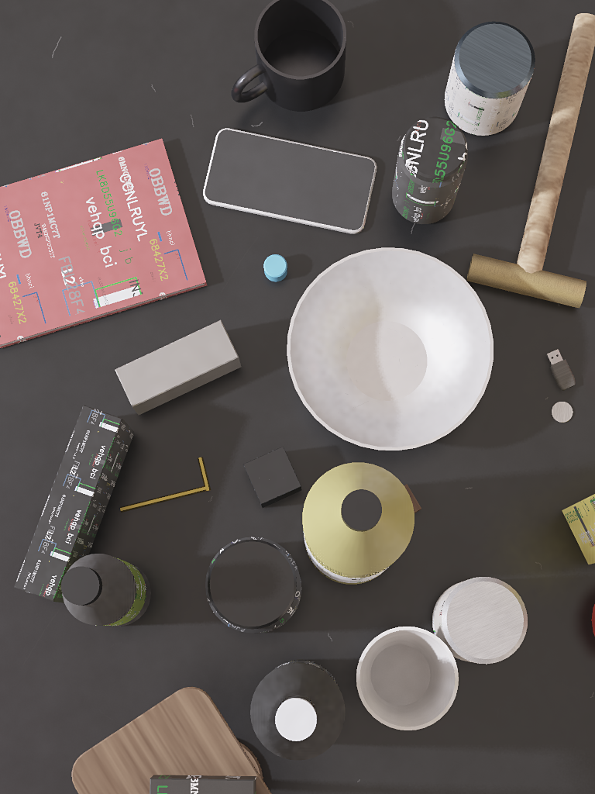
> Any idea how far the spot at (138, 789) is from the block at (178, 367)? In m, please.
Around 0.43m.
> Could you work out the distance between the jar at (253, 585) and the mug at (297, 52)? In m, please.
I'd say 0.54m.
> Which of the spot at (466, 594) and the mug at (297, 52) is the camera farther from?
The mug at (297, 52) is the farther one.
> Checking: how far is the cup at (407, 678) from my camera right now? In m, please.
I'd say 1.36m.
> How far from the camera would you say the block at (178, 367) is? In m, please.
1.36m.
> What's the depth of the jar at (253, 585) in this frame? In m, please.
The jar at (253, 585) sits about 1.25m away.
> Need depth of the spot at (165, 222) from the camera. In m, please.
Roughly 1.42m from the viewpoint.
